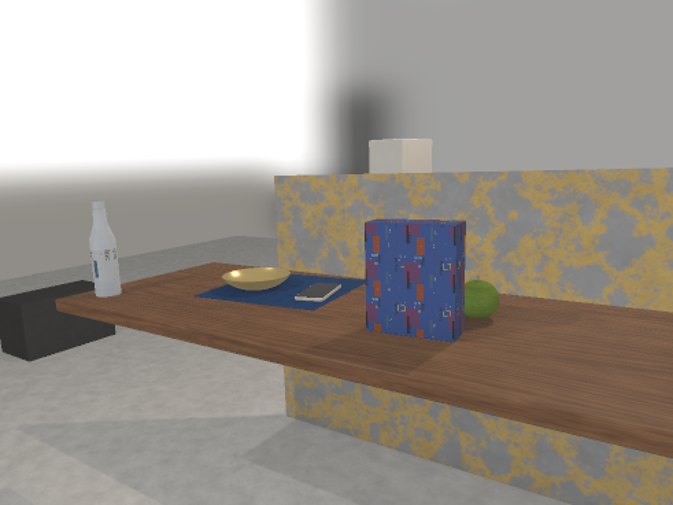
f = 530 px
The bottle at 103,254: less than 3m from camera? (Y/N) Y
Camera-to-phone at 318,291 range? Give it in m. The distance from the camera to the phone at 318,291 is 1.23m.
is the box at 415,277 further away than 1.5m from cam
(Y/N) N
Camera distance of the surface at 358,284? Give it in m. The distance between the lens and the surface at 358,284 is 1.32m.
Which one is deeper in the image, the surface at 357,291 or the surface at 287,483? Of the surface at 287,483 and the surface at 357,291, the more distant from the viewpoint is the surface at 287,483.
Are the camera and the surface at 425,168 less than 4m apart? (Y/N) Y
